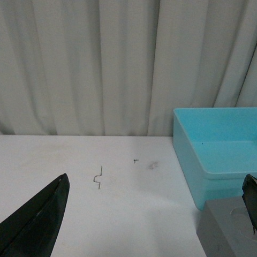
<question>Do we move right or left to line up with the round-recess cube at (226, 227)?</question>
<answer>right</answer>
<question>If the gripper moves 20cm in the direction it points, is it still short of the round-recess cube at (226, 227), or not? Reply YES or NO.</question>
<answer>NO</answer>
